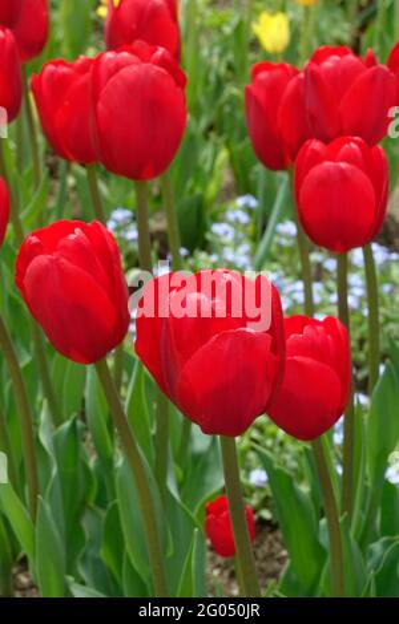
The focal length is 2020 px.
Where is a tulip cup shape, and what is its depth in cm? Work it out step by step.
Position in the image: (213, 345)
Edges: (178, 274), (250, 424)
Size in pixels = √((250 − 178)² + (424 − 274)²) = 166 px
Real size ≈ 7.5 cm
Distance from the camera = focal length × real size / size in pixels = 2020 × 7.5 / 166 = 91.3 cm
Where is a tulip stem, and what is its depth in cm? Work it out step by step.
Position in the image: (350, 405)
Edges: (342, 254), (350, 517)
Size in pixels = √((350 − 342)² + (517 − 254)²) = 263 px
Real size ≈ 15.1 cm
Distance from the camera = focal length × real size / size in pixels = 2020 × 15.1 / 263 = 116.0 cm
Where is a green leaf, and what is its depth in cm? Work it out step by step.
Position in the image: (295, 525)
Edges: (260, 448), (315, 587)
Size in pixels = √((315 − 260)² + (587 − 448)²) = 149 px
Real size ≈ 9.2 cm
Distance from the camera = focal length × real size / size in pixels = 2020 × 9.2 / 149 = 124.7 cm
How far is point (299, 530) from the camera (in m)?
1.23
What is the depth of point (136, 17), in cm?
118.9
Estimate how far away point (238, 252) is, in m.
1.72
